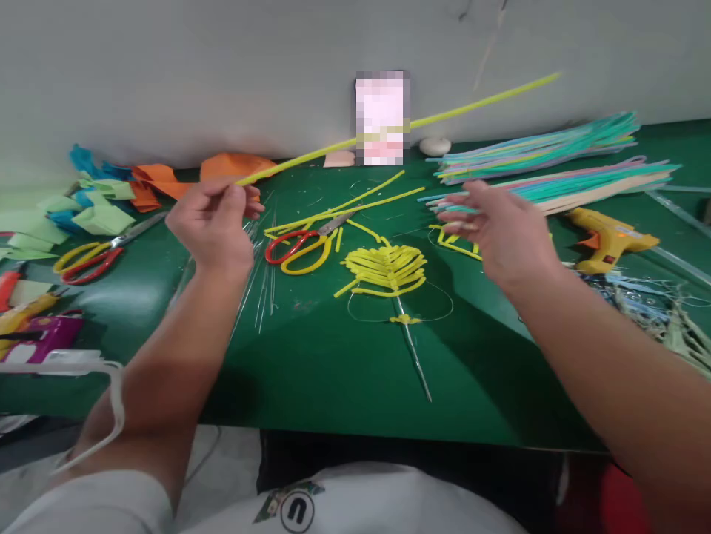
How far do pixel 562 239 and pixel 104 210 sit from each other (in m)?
0.778

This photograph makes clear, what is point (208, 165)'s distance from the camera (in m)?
0.460

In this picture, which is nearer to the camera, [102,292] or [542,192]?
[542,192]

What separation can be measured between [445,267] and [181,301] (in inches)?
12.53

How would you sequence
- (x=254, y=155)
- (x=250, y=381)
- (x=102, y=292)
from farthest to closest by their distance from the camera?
(x=254, y=155) → (x=102, y=292) → (x=250, y=381)

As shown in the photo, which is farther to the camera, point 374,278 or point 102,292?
point 102,292

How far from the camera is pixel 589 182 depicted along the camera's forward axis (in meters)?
0.339

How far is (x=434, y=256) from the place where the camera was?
0.343 meters

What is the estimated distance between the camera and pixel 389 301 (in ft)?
1.027

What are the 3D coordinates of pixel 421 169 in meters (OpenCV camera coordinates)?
(0.122, -0.238, 0.437)

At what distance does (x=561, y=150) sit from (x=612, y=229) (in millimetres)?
193

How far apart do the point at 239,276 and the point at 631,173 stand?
553mm

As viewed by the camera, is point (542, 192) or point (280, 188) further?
point (280, 188)

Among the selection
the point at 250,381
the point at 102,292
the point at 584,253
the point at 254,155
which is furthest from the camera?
the point at 254,155

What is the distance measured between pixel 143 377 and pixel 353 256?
0.285 metres

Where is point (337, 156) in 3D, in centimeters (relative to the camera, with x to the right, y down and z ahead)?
(-3.8, -29.9, 48.1)

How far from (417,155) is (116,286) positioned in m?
0.636

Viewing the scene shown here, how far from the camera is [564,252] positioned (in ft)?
1.094

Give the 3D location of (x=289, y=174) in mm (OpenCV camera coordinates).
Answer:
(-136, -252, 481)

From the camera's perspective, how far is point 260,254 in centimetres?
38.7

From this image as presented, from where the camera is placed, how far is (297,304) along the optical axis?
331mm

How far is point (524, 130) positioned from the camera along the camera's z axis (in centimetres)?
43.9

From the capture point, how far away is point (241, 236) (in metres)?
0.223
